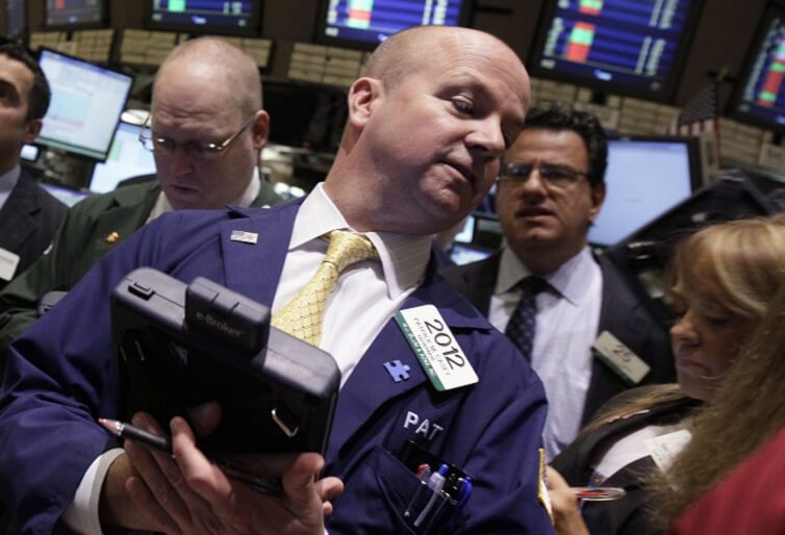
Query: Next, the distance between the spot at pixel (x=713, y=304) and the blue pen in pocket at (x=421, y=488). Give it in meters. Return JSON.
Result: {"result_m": 0.48}
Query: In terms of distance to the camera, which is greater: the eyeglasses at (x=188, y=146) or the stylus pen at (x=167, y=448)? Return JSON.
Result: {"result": "eyeglasses"}
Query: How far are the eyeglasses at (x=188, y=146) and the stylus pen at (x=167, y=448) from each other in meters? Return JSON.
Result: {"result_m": 0.77}
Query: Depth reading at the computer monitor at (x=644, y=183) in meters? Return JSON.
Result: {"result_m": 2.45}
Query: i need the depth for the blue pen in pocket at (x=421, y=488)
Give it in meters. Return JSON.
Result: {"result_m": 1.15}
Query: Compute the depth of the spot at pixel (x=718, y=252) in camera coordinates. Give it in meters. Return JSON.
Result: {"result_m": 1.45}
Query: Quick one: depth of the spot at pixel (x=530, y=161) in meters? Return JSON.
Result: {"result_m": 2.03}
